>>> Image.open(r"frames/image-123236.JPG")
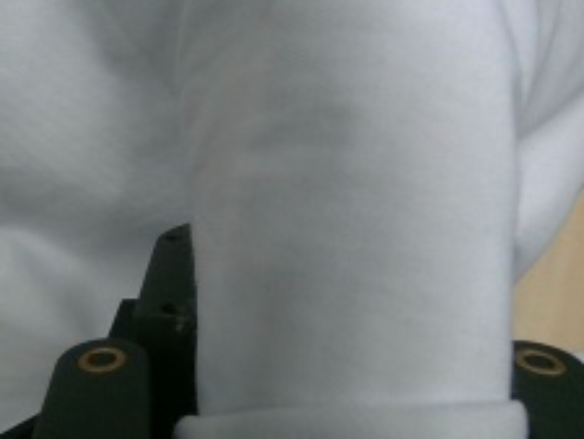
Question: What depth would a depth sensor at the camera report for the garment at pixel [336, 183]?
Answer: around 65 mm

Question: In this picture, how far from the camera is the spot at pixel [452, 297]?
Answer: around 62 mm

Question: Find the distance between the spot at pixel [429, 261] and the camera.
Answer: around 62 mm

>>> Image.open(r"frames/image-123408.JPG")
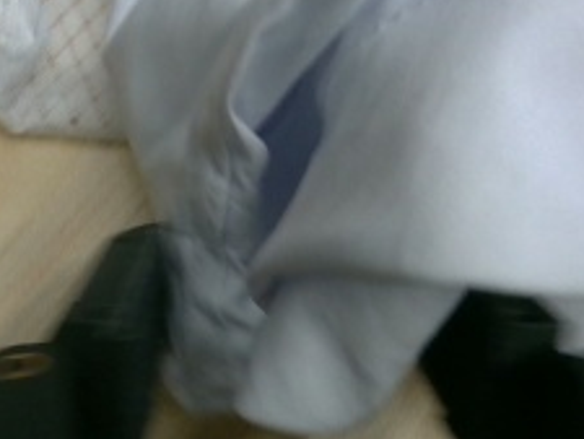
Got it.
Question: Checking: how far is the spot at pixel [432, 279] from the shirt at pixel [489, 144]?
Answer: around 16 mm

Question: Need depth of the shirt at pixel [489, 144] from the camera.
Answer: around 64 mm

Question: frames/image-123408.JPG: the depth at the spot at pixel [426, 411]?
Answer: around 125 mm

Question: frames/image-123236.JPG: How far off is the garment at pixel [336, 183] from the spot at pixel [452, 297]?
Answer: around 18 mm

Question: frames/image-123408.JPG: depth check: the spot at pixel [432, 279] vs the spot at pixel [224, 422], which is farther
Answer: the spot at pixel [224, 422]

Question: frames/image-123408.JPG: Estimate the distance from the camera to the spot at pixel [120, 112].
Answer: around 111 mm

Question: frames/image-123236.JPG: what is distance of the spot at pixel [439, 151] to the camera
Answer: around 65 mm

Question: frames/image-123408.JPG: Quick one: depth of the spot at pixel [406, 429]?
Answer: around 122 mm

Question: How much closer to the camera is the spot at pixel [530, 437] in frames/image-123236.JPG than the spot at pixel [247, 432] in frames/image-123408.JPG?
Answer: 48 mm

